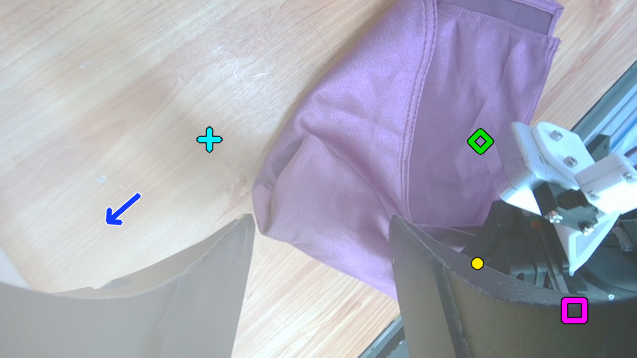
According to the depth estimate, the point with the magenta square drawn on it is 4.3cm from the camera.
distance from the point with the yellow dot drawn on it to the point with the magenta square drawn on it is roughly 4.8cm
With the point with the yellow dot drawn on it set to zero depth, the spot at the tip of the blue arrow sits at 5.1cm.
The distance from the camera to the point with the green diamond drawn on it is 26.6cm.
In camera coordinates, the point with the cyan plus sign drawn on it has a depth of 15.1cm.
